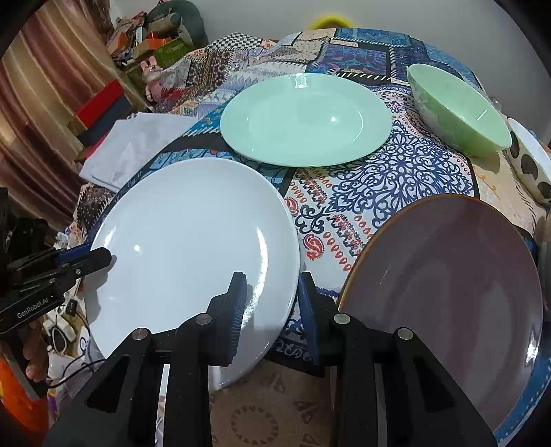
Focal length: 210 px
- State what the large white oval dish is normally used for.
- Serving or holding food
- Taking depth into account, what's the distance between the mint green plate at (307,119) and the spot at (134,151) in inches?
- 20.9 inches.
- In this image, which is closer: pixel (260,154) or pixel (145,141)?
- Pixel (260,154).
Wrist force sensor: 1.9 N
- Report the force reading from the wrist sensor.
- The wrist force sensor reads 1.9 N.
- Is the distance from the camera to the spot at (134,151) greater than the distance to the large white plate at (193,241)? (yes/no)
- Yes.
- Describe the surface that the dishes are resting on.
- They are on a table covered with a multicolored patterned cloth.
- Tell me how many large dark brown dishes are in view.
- There is one large dark brown dish.
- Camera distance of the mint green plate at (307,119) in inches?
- 8.0 inches.
